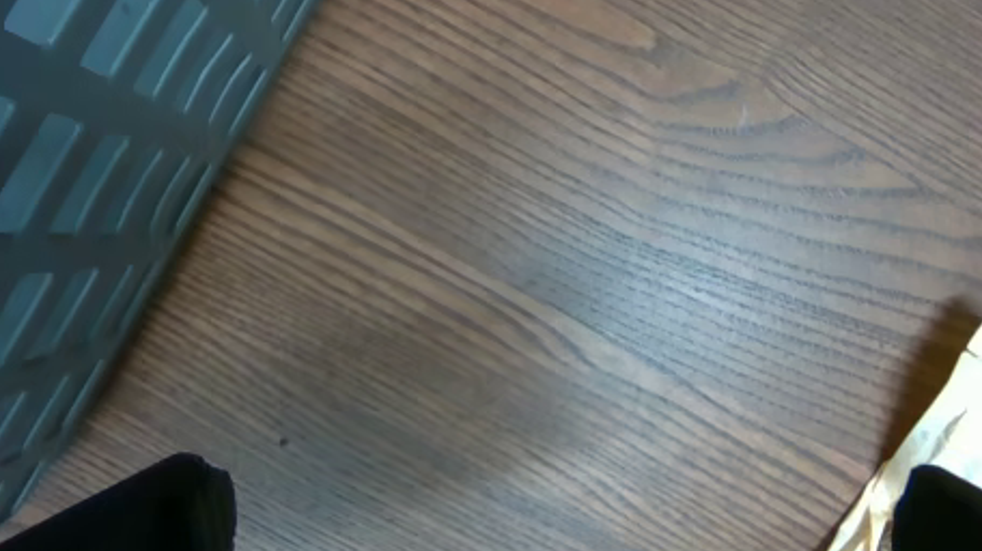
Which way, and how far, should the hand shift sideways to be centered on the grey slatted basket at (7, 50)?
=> Left 9.3 centimeters
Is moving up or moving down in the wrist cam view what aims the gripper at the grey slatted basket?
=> Up
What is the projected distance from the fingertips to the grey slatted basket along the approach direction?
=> 5.0 centimeters
